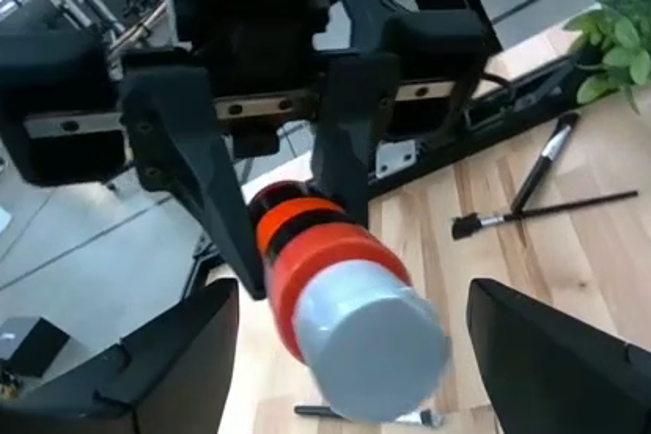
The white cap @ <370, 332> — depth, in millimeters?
Depth: 91 millimeters.
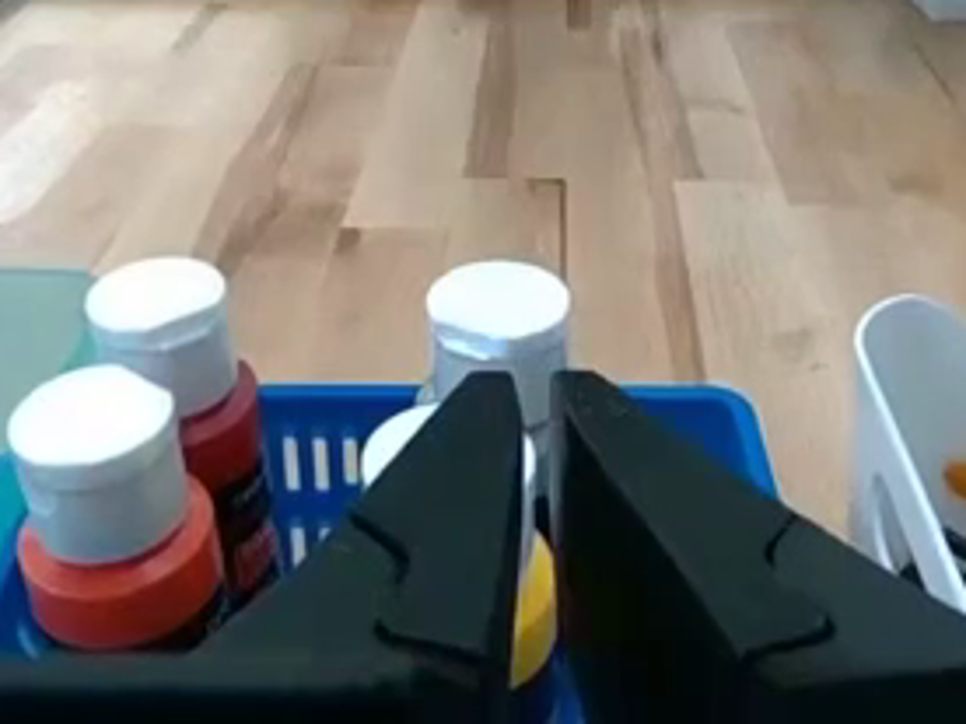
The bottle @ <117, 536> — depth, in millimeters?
Depth: 180 millimeters.
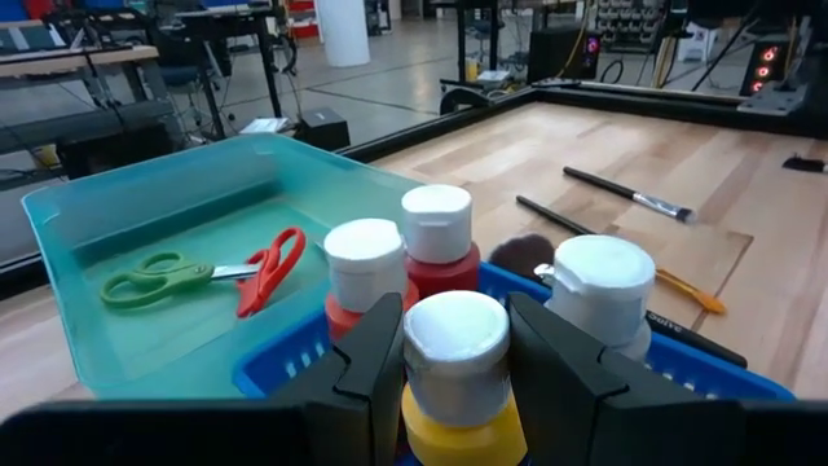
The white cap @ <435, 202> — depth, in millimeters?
Depth: 156 millimeters.
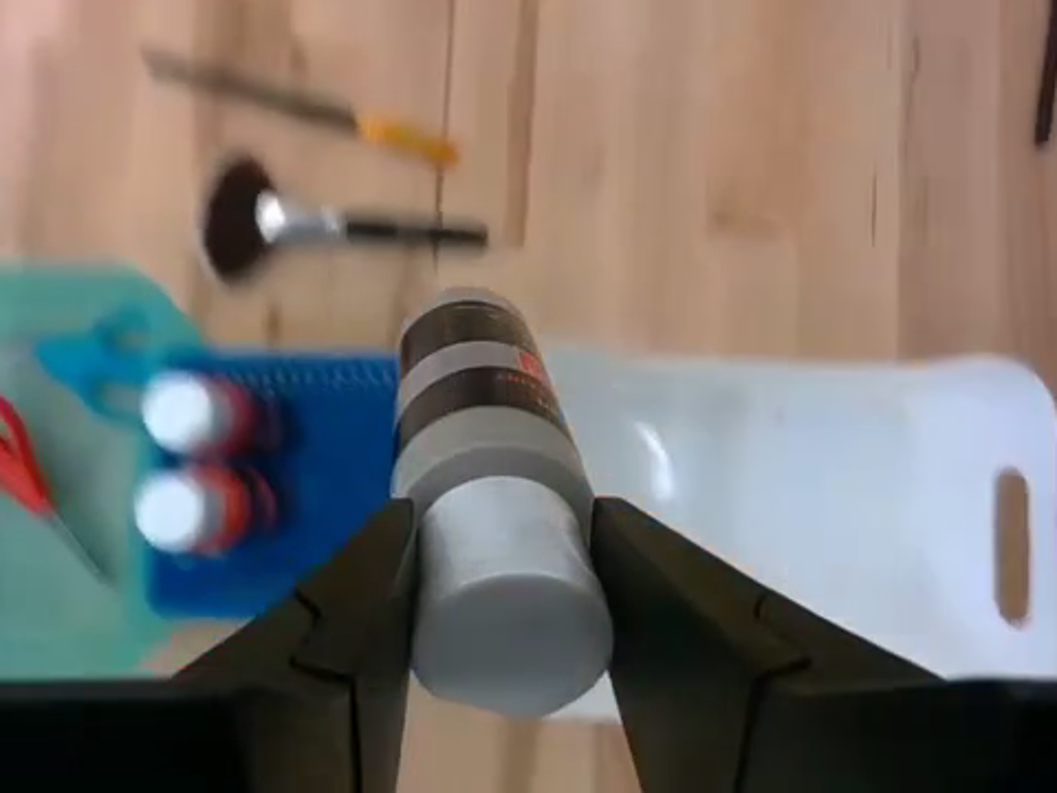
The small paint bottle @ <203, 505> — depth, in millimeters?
Depth: 261 millimeters.
